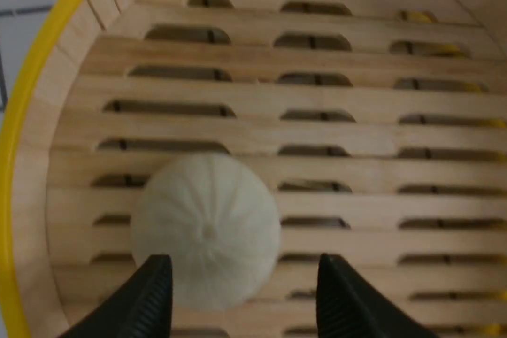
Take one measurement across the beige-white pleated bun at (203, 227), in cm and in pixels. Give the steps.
Real size ≈ 5.4 cm
Edge pixels: (154, 174), (260, 289)
Size in pixels = sqrt((260 - 154)^2 + (289 - 174)^2) = 156 px
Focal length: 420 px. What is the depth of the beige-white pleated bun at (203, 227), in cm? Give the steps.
Distance = focal length * real size / size in pixels = 420 * 5.4 / 156 = 14.5 cm
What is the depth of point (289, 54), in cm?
18.2
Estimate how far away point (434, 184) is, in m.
0.183
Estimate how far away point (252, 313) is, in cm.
17.1
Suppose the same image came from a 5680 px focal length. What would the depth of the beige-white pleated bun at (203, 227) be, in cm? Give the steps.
Distance = focal length * real size / size in pixels = 5680 * 5.4 / 156 = 196.6 cm
